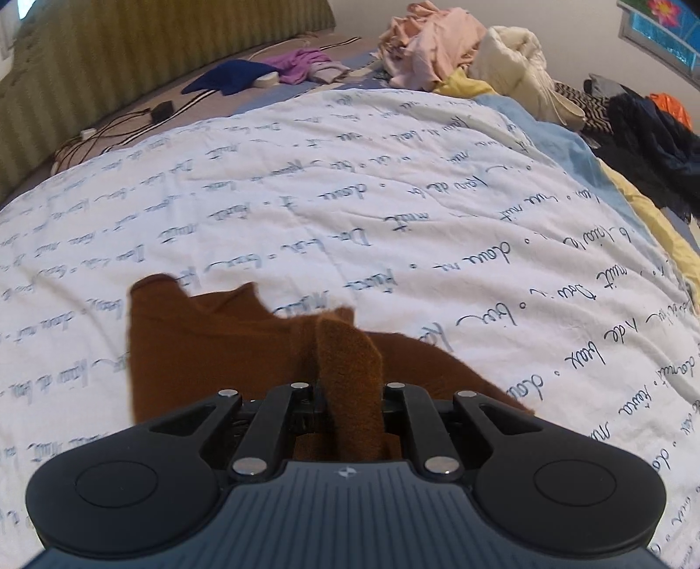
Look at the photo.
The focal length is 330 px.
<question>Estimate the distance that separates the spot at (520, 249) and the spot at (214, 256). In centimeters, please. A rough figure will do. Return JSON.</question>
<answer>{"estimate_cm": 29}</answer>
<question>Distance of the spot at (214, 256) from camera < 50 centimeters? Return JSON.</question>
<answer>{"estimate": true}</answer>
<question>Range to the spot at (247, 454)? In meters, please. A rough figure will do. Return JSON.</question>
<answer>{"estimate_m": 0.06}</answer>
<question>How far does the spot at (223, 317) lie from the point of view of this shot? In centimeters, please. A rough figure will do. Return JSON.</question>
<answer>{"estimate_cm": 24}</answer>
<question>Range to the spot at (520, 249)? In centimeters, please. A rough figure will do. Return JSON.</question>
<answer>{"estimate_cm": 28}</answer>
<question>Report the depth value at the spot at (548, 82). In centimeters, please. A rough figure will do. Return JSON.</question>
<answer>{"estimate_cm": 54}</answer>
